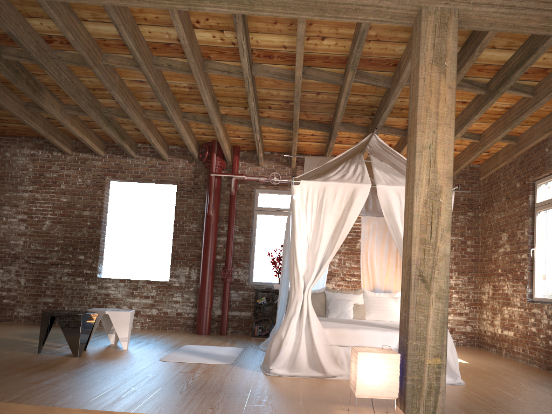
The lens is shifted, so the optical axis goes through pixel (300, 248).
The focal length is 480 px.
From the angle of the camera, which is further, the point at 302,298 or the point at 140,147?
the point at 140,147

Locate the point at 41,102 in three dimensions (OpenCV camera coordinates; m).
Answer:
(-3.52, -1.99, 6.47)

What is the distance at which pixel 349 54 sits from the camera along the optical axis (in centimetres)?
524

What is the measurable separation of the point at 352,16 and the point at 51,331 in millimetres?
6508

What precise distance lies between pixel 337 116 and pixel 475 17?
9.08 feet

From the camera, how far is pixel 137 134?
826cm

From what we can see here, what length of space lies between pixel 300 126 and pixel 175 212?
9.66ft

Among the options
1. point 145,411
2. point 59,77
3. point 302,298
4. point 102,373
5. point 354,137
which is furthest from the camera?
point 354,137

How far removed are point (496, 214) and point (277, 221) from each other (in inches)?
151

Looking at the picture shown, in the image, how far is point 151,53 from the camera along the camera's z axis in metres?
5.52

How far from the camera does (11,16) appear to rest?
474cm

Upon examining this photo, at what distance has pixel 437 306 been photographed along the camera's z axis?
11.3 ft

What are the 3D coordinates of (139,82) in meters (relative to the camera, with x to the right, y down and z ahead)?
(-2.13, -2.19, 6.30)

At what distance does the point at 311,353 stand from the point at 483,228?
199 inches

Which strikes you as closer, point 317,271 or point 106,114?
point 317,271

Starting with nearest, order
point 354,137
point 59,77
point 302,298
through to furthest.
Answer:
point 302,298, point 59,77, point 354,137

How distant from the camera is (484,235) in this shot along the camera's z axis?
863cm

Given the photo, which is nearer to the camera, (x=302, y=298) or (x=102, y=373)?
(x=102, y=373)

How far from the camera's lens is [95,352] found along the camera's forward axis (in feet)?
18.8

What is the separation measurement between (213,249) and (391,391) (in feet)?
18.1

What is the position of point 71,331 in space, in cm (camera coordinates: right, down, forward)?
(-256, 94, 535)

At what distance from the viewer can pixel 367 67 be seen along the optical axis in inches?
220

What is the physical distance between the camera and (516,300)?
729cm
